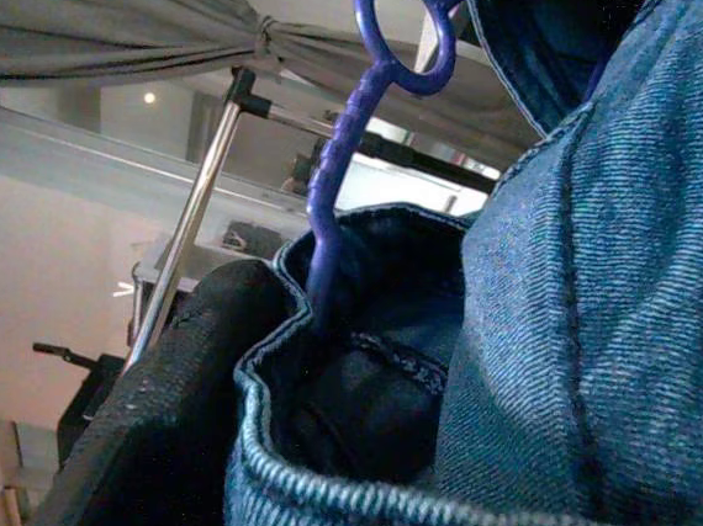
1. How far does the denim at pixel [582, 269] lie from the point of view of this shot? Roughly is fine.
About 61 mm.
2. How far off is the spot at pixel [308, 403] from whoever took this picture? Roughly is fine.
About 80 mm.
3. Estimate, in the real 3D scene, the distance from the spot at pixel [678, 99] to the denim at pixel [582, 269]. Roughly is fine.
About 26 mm.
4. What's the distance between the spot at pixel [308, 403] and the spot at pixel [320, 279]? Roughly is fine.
About 24 mm.
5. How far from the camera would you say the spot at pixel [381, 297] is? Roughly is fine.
About 112 mm.
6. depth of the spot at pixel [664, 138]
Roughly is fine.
About 63 mm.
